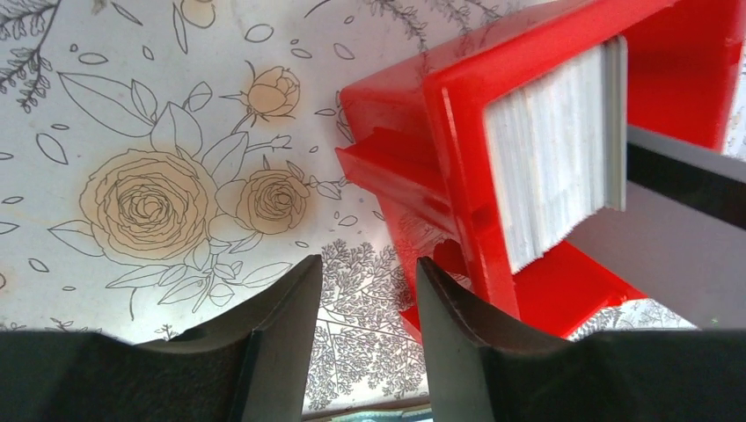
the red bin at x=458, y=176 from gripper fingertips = 0.08 meters.
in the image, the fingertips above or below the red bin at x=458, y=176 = Below.
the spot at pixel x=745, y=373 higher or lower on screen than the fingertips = Lower.
